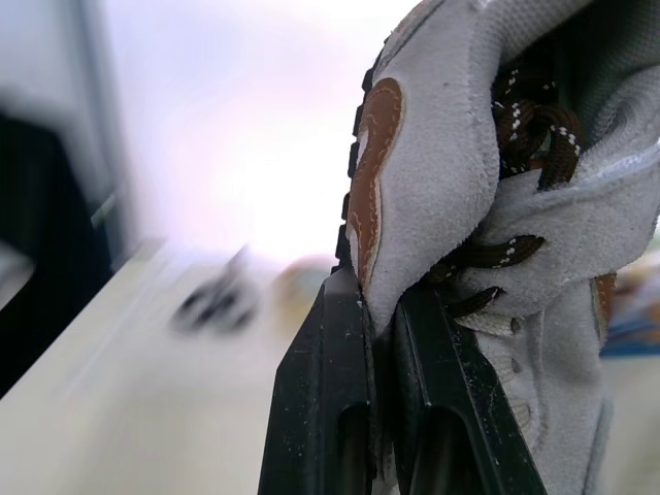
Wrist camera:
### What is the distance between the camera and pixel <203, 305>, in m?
About 0.507 metres.

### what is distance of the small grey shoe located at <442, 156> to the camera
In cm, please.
About 6.6 centimetres.

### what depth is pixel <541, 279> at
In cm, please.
About 7.3 centimetres.

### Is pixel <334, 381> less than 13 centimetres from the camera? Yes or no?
Yes.

